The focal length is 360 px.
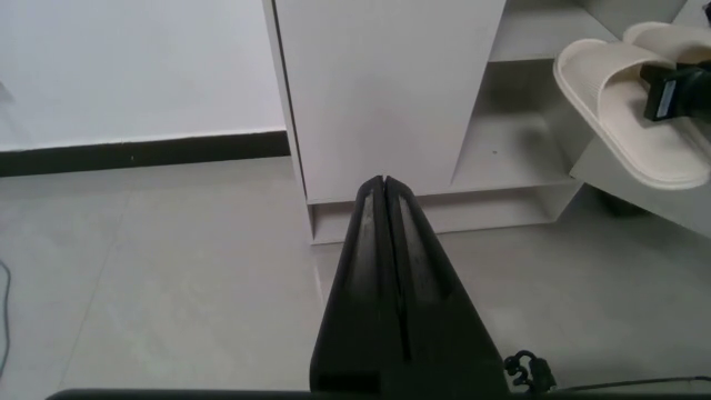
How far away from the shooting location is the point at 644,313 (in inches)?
23.36

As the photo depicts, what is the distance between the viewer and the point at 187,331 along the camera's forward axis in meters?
0.566

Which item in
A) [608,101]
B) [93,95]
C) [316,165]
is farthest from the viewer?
[93,95]

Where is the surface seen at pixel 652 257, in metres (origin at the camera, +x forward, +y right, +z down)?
(0.654, 0.549, 0.099)

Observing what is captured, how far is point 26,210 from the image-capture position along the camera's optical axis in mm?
691

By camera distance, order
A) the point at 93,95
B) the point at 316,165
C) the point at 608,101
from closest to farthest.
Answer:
the point at 608,101 → the point at 316,165 → the point at 93,95

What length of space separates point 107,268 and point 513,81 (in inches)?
31.98

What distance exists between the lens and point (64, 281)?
614 millimetres

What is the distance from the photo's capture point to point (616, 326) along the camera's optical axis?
0.581 meters

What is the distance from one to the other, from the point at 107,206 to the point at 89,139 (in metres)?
0.130

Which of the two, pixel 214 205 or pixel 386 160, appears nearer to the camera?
pixel 386 160

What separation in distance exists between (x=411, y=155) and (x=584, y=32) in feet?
0.922

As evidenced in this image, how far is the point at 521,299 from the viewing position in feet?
1.996

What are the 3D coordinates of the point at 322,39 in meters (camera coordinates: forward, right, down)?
(0.361, -0.030, -0.163)

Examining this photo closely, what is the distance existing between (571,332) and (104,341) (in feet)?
2.409

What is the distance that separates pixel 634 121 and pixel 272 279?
529 mm

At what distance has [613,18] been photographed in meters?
0.478

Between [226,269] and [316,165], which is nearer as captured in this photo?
[316,165]

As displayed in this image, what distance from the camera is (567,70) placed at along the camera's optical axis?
0.365 meters

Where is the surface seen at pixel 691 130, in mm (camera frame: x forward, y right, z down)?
(313, 297, -63)

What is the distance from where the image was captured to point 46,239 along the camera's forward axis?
2.158 feet

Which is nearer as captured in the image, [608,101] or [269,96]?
[608,101]

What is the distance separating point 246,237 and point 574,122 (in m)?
0.584
